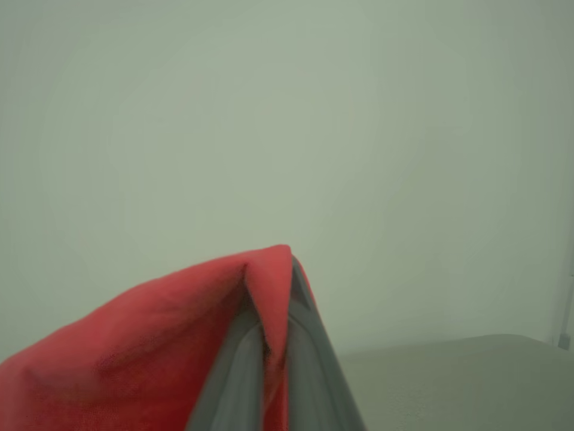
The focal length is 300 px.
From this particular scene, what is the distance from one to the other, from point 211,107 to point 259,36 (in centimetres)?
19.0

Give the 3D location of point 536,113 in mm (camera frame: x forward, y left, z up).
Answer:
(725, -590, 241)

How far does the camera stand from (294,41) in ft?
2.264

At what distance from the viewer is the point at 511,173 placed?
0.734 m

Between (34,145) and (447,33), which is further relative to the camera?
(447,33)

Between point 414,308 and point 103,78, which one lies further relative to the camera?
point 414,308

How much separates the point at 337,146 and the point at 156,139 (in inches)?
16.07

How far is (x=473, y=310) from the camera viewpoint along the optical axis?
0.750 metres

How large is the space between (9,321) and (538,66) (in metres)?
1.333

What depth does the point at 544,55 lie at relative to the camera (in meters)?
0.715

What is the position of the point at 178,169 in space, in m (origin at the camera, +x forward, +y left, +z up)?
(0.664, 0.250, 0.104)

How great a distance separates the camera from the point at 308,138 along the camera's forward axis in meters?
0.701

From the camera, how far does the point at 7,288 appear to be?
1.867 feet

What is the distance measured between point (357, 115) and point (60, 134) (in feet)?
2.118

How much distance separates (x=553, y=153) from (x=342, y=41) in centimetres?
58.3

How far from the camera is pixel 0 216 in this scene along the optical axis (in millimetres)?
559

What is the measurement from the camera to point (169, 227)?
670mm

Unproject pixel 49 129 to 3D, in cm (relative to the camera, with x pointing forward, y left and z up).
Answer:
(58.3, 49.3, 18.0)

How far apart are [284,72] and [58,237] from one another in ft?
2.035

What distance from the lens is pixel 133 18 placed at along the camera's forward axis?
61.5cm
